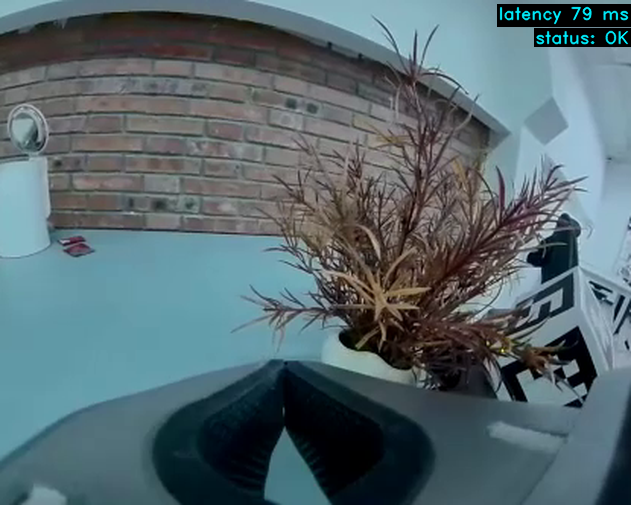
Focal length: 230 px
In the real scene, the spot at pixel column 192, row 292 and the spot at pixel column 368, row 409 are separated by 35.9 cm, point to point.
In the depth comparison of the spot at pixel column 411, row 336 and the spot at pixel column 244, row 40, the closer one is the spot at pixel column 411, row 336.
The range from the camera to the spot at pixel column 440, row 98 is 82.6 cm.
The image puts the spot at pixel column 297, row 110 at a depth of 65.9 cm.
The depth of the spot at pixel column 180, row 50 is 45.5 cm.
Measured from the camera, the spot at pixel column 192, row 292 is 34.5 cm away.
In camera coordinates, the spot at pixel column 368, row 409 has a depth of 6.5 cm.
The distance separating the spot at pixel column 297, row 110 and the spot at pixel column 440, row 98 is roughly 64.4 cm.
